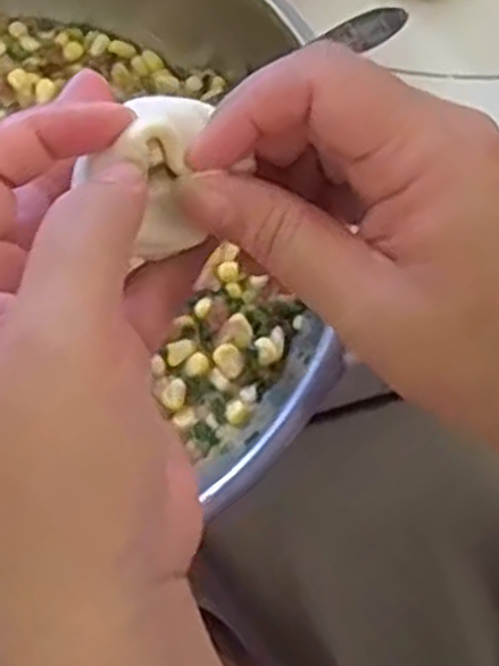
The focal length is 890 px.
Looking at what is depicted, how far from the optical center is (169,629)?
0.215 meters

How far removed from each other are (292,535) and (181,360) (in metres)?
0.517

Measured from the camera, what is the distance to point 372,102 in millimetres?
207

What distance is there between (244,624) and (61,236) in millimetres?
655

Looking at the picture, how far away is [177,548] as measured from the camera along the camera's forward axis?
0.706 ft

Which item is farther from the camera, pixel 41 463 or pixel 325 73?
pixel 325 73

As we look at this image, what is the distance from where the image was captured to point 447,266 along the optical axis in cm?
21.1

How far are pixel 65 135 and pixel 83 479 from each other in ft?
0.292

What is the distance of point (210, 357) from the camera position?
0.345 meters

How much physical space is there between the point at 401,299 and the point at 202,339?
0.142 m

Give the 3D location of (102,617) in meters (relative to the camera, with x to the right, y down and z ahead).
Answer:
(-0.030, 0.056, 0.188)

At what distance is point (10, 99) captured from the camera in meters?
0.372

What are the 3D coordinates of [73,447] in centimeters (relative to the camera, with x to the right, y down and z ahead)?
(-3.5, 2.2, 18.3)

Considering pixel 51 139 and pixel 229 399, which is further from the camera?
pixel 229 399

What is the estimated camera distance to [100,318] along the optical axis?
0.622 feet

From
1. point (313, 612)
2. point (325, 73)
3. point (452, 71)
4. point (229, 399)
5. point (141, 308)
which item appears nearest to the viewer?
point (325, 73)

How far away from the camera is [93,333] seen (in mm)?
188

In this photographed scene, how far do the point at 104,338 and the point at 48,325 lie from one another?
0.014 meters

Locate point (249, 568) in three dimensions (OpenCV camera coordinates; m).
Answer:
(-0.001, 0.198, 0.812)

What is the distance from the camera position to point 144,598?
0.201 m

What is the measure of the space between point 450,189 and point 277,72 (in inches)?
1.98

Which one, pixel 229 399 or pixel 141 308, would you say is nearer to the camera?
pixel 141 308

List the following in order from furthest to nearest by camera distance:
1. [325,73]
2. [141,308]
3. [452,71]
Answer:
[452,71] → [141,308] → [325,73]
